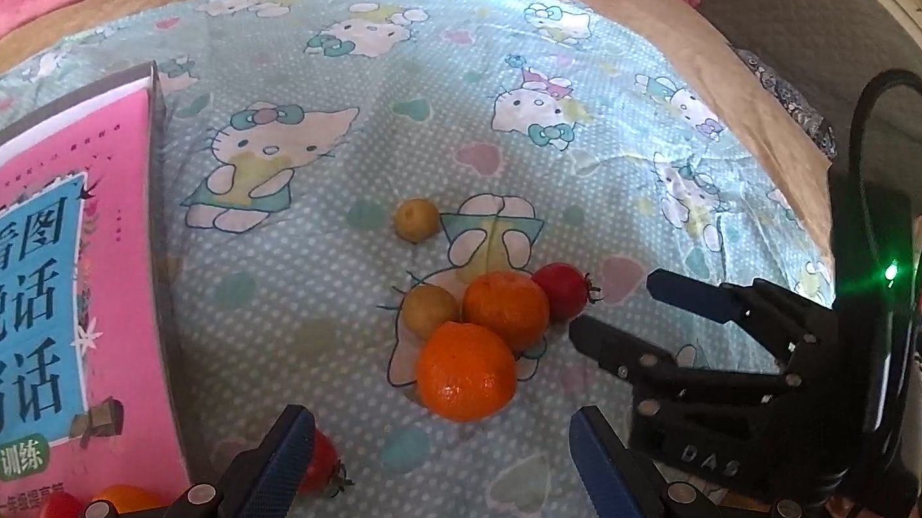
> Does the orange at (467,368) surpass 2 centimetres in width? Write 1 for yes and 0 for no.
1
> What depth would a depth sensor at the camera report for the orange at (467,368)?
That's 16.0 centimetres.
